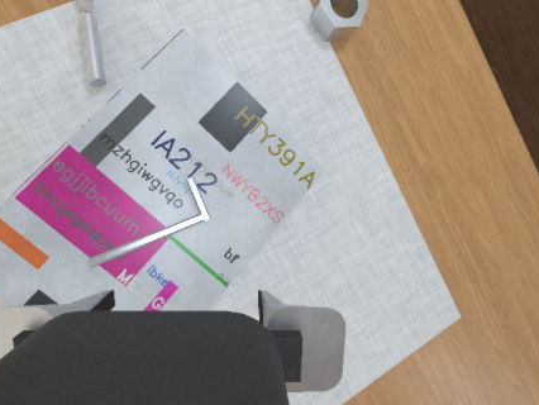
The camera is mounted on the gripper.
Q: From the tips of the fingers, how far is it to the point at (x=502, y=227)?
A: 0.326 metres
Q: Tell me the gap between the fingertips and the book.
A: 0.085 metres
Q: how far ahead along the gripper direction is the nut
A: 0.150 metres
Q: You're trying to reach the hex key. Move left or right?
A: left
